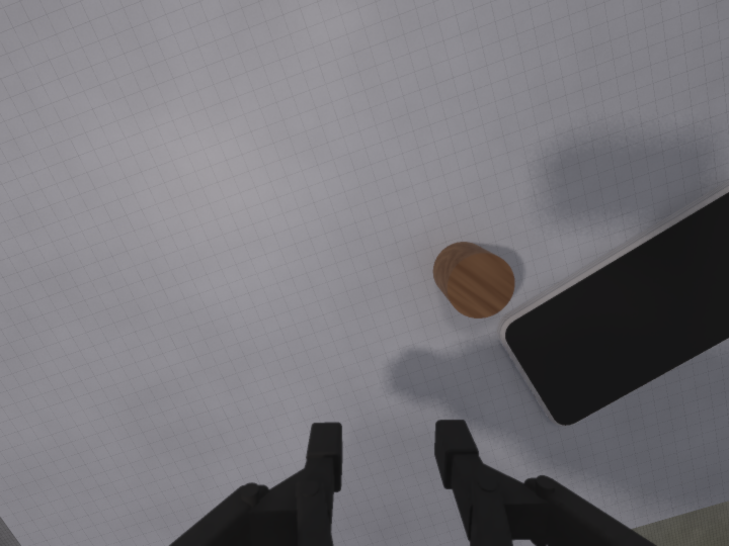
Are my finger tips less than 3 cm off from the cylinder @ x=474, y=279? No
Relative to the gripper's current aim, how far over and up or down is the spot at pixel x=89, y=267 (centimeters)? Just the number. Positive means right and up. (-14.6, +4.0)
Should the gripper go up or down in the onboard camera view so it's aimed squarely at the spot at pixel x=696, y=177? up
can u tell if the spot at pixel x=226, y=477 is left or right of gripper left
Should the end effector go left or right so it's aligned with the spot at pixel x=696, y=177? right
